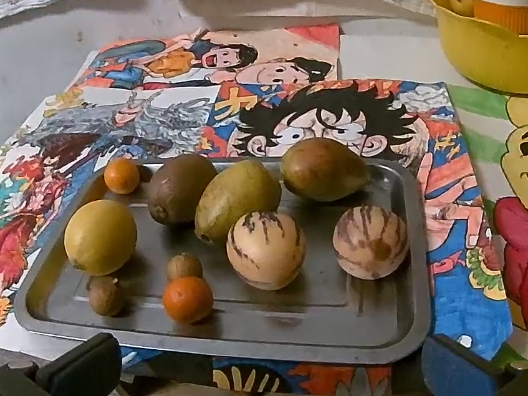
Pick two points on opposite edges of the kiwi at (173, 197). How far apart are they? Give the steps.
Real span ≈ 6.3 cm
Edges: (161, 224), (194, 153)
Apparent span = √((194 - 161)² + (224 - 153)²) = 78 px
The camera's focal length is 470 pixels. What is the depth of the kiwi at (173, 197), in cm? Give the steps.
Distance = focal length × real span / apparent span = 470 × 6.3 / 78 = 38.0 cm
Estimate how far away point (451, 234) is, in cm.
32.7
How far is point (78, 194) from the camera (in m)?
0.42
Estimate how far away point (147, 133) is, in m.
0.50
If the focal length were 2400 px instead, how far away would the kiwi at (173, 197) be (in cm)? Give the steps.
Distance = focal length × real span / apparent span = 2400 × 6.3 / 78 = 193.8 cm
